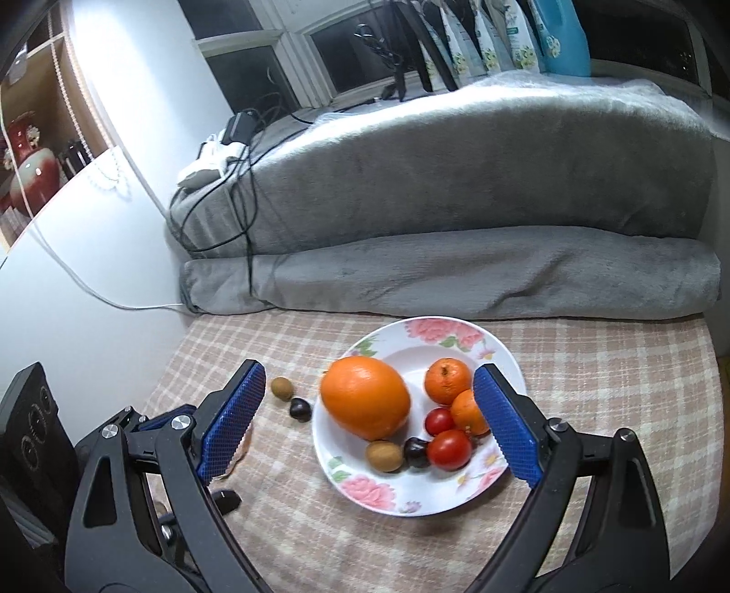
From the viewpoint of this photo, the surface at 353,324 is 13.4 inches away.
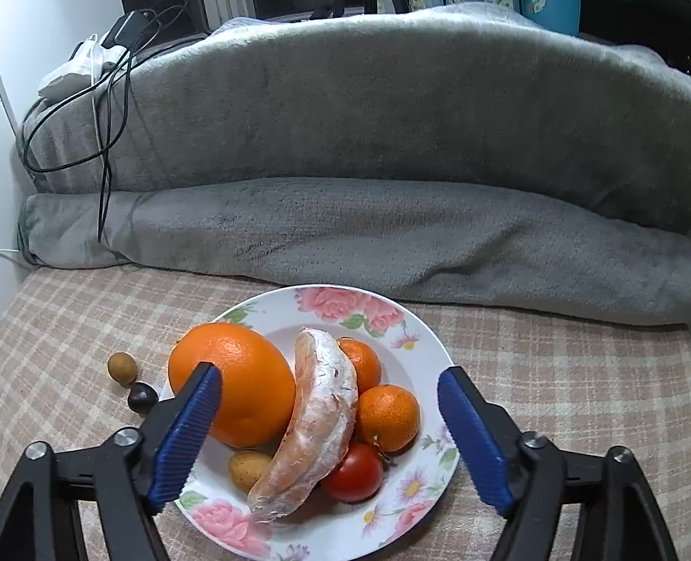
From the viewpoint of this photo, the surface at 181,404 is 3.2 inches away.
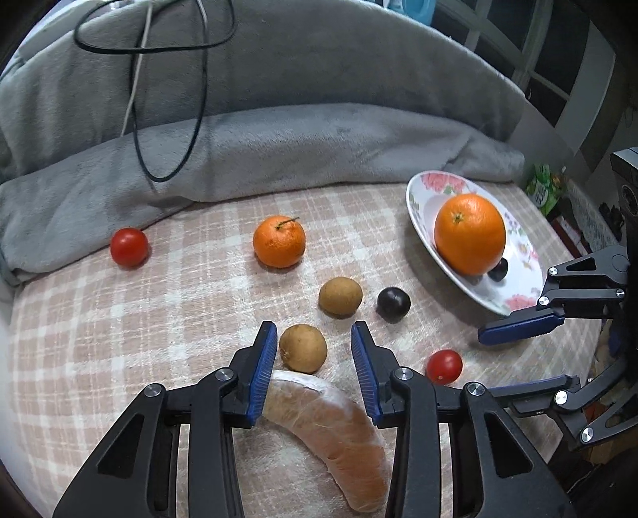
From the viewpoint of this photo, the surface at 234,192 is 7.9 inches away.
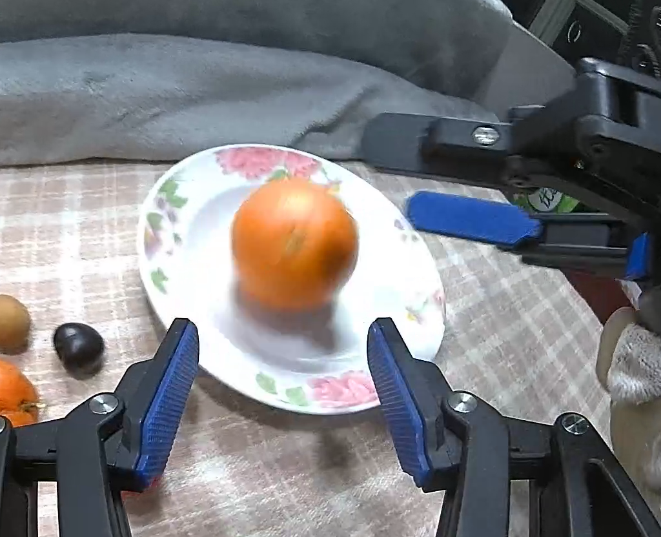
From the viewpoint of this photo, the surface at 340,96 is 12.3 inches away.
